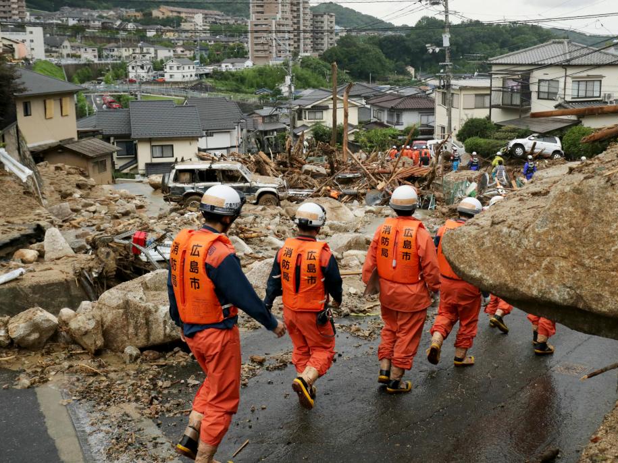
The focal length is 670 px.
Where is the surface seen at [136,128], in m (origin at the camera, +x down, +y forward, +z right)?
(-6.62, 44.01, -11.04)

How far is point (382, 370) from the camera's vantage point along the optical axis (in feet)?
22.3

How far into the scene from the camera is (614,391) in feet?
21.7

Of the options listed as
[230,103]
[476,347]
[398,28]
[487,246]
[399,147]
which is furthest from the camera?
[230,103]

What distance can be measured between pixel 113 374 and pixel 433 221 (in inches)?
540

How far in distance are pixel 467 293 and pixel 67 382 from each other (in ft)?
13.7

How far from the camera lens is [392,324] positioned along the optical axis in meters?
6.86

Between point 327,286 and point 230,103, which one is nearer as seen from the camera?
point 327,286

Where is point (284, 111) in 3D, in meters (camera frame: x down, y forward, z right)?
(-12.03, 67.50, -2.41)

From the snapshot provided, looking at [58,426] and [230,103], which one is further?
[230,103]

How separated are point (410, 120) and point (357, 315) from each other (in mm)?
49112

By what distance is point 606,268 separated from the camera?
4.47m

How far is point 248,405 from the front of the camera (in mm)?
6355

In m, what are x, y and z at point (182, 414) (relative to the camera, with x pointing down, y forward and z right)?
(1.65, 6.14, -1.13)

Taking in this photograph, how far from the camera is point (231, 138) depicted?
5154cm

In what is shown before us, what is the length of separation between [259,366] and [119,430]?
1.96m

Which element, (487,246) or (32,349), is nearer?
(487,246)

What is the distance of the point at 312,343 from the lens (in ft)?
20.5

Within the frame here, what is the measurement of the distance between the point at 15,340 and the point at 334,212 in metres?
13.7

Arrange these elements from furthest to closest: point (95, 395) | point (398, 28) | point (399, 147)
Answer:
point (399, 147)
point (398, 28)
point (95, 395)

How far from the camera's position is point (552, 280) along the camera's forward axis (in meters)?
4.77

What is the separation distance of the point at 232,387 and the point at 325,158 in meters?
24.5

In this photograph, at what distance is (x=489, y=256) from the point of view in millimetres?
5283
